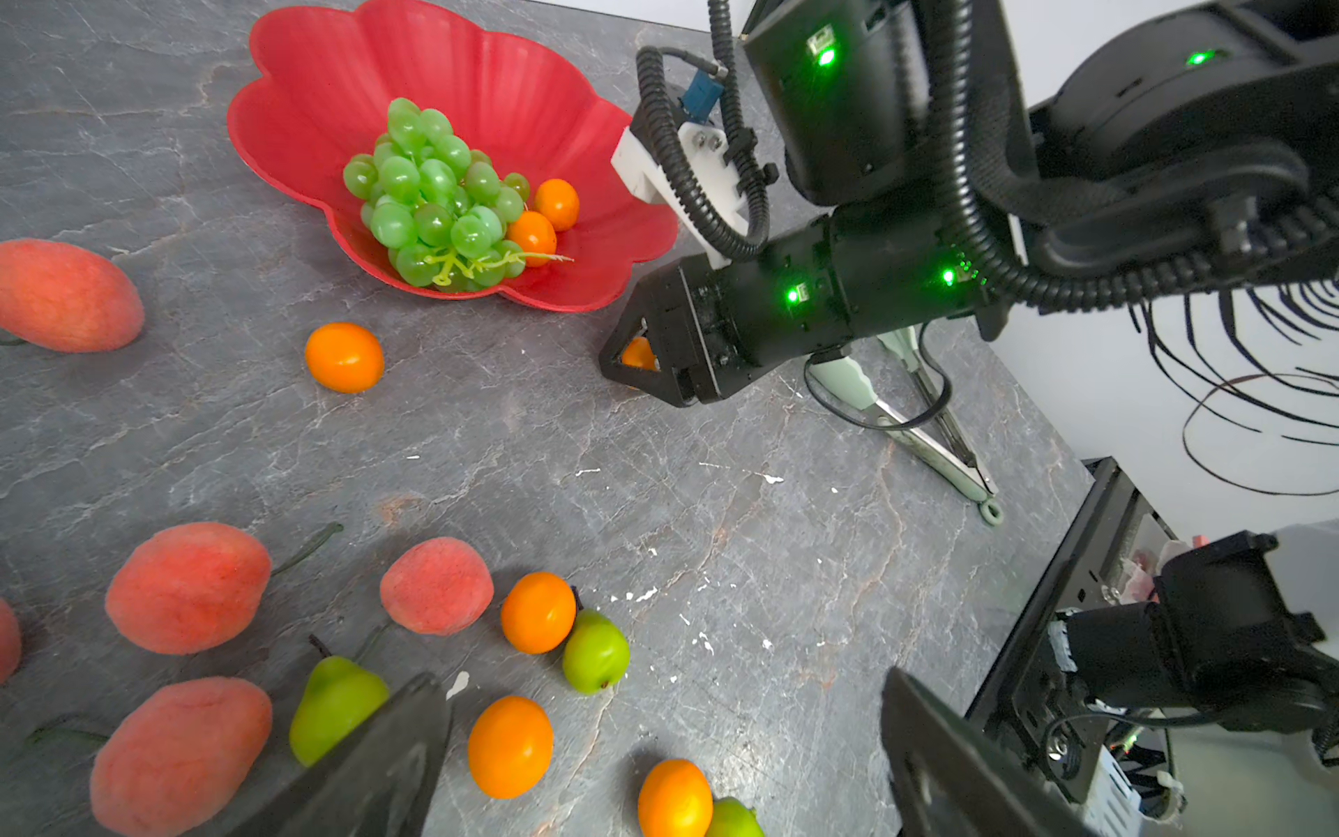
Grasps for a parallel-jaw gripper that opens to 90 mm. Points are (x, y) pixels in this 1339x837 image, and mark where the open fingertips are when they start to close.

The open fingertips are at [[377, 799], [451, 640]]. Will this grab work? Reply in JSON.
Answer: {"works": false, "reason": "misses"}

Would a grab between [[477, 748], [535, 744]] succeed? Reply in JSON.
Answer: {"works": false, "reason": "too_narrow"}

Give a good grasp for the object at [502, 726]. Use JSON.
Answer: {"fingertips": [[474, 829], [533, 672]]}

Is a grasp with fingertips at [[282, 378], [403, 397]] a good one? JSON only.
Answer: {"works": true}

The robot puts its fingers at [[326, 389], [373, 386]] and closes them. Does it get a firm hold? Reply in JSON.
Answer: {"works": false, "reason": "too_narrow"}

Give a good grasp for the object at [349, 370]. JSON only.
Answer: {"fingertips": [[293, 342], [403, 402]]}

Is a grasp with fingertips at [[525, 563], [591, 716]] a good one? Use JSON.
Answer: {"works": true}

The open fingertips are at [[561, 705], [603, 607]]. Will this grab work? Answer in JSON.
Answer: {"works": true}

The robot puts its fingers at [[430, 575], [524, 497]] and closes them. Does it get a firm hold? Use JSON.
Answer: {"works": false, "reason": "finger_hits_object"}

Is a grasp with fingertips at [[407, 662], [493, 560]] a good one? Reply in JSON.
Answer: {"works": true}

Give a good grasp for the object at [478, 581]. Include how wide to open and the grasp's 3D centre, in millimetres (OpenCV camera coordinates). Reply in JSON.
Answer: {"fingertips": [[377, 644], [486, 549]], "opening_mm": 54, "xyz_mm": [-103, 71, 210]}

